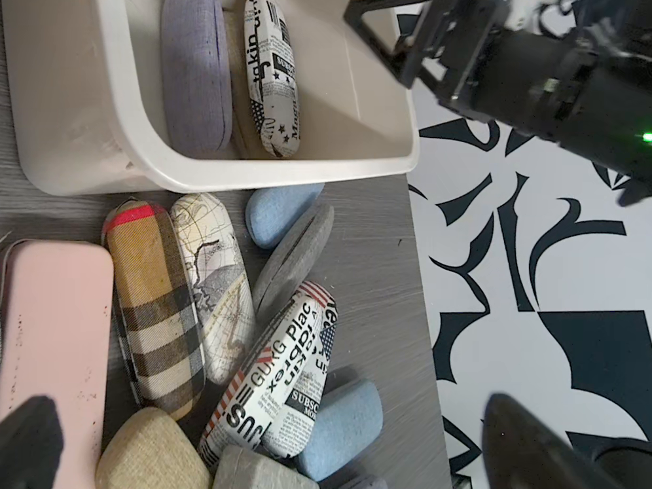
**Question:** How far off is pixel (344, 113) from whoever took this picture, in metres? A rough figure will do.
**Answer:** Roughly 0.44 m.

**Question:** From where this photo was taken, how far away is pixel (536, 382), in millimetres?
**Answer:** Its depth is about 825 mm.

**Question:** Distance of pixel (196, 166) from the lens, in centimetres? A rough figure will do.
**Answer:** About 19 cm from the camera.

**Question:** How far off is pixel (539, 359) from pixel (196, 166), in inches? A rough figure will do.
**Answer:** 30 in

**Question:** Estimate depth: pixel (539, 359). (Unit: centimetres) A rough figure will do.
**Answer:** Its depth is about 82 cm.

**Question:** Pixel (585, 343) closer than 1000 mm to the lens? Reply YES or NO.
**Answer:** YES

